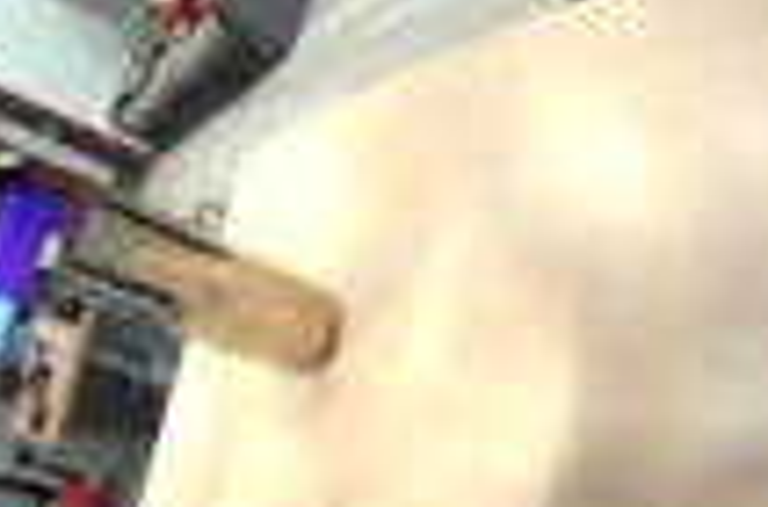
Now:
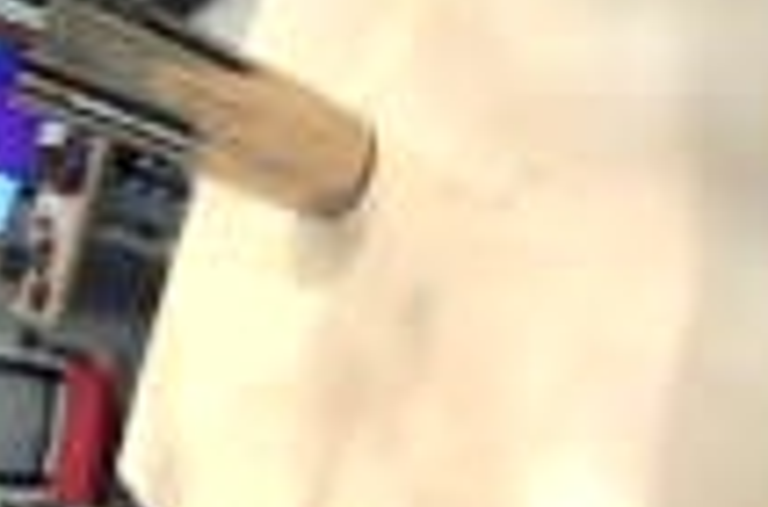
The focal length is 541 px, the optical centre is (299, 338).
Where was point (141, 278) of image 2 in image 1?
[131, 400]
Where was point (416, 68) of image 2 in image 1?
[373, 248]
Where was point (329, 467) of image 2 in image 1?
out of view
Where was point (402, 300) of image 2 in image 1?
[364, 443]
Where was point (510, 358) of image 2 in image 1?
[446, 490]
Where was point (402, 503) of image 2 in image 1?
out of view
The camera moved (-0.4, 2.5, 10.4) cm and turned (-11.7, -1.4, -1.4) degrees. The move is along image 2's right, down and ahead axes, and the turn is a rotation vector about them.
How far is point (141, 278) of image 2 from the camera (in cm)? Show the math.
In image 1: (131, 400)
Lens distortion: small
Without the rotation = (131, 400) rotated by (11.7, 1.4, 1.4) degrees = (146, 285)
Disparity in y = 285 - 278 = 7 px, too small to triangulate
Depth by eye: about 234.1 cm
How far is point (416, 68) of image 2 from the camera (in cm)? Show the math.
In image 1: (373, 248)
Lens distortion: too large to triangulate
Depth by eye: about 42.6 cm
